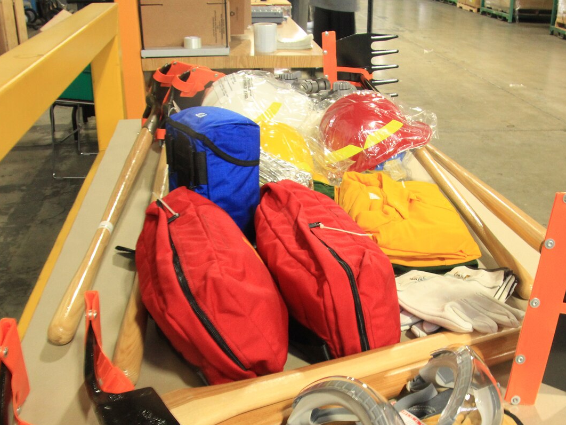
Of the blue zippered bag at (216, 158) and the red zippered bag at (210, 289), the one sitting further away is the blue zippered bag.
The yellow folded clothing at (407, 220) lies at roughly 1.68 meters from the camera.
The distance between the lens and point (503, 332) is 1.38 meters.
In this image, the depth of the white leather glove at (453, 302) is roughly 1.45 meters.
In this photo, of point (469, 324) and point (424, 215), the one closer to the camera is point (469, 324).
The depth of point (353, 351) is 1.32 meters.
